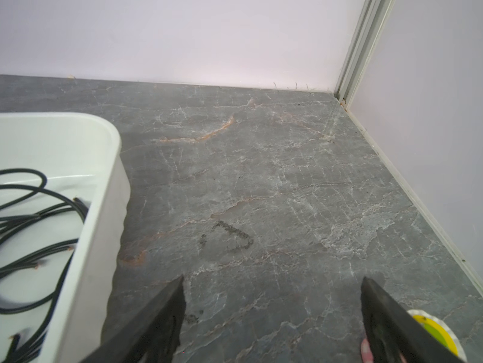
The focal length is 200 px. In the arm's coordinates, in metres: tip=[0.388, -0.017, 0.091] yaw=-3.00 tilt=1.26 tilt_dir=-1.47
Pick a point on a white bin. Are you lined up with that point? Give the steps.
White bin: at (104, 176)
Going straight down, the gripper lands at: (258, 329)
Error right in the picture ≈ -0.114 m
Error up in the picture ≈ 0.068 m
Picture right, in the arm's axes = (cos(yaw), sin(yaw)) = (cos(-3.00), sin(-3.00)) = (-0.990, -0.141)
Picture up, in the arm's axes = (-sin(yaw), cos(yaw)) = (0.141, -0.990)
Move = error right × picture right + error up × picture up = -0.114 × (-0.990, -0.141) + 0.068 × (0.141, -0.990) = (0.122, -0.051) m
Goal = tip + move = (0.388, -0.017) + (0.122, -0.051) = (0.510, -0.068) m
Distance to move = √(0.122² + (-0.051)²) = 0.132 m
Lined up (within 0.02 m)? 0.132 ≥ 0.02, so no
